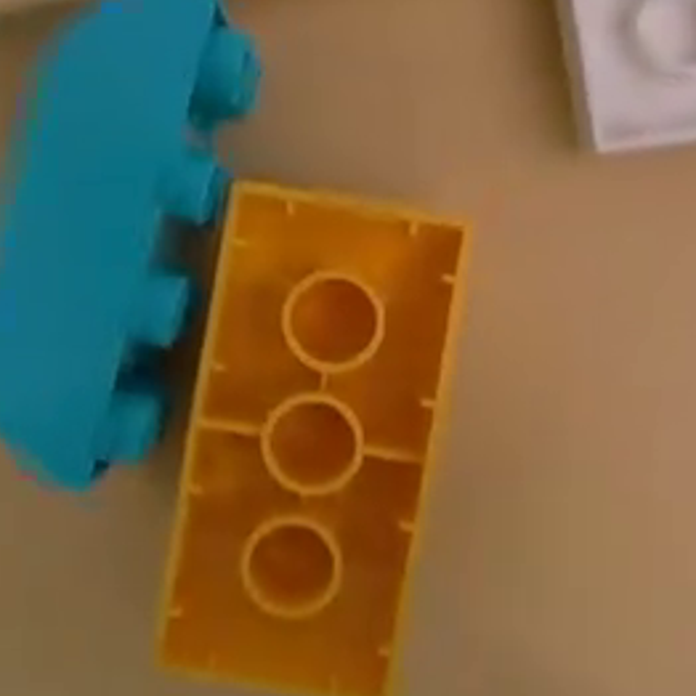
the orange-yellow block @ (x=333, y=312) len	6.5 centimeters
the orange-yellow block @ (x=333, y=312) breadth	3.2 centimeters
